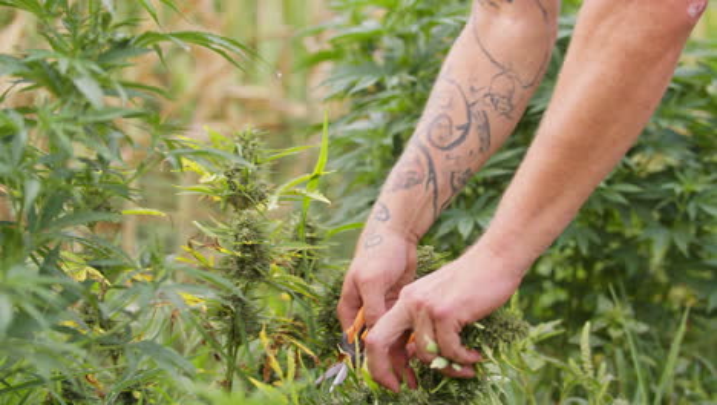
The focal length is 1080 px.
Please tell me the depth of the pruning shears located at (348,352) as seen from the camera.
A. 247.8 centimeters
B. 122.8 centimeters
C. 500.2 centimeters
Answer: B.
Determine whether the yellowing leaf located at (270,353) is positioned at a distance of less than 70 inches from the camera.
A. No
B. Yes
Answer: B.
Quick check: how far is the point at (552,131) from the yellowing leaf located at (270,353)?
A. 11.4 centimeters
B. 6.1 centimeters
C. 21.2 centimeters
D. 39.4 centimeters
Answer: D.
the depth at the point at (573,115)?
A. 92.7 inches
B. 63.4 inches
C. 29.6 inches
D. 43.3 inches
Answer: D.
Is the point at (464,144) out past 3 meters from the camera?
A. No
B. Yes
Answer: A.
